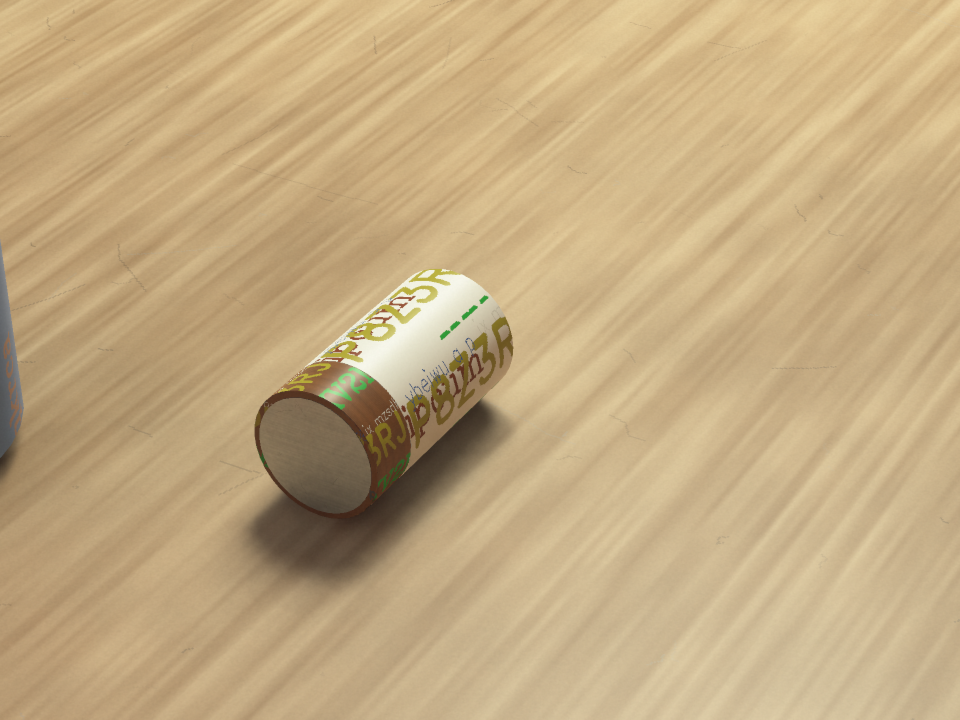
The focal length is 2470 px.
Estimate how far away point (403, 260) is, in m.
0.66
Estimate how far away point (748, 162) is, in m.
0.70
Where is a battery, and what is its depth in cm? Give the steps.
Pixel: (383, 393)
Opposite edges: (281, 488), (486, 291)
Span in pixels = √((486 - 281)² + (488 - 291)²) = 284 px
Real span ≈ 6.8 cm
Distance = focal length × real span / span in pixels = 2470 × 6.8 / 284 = 59.1 cm
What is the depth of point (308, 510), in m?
0.56
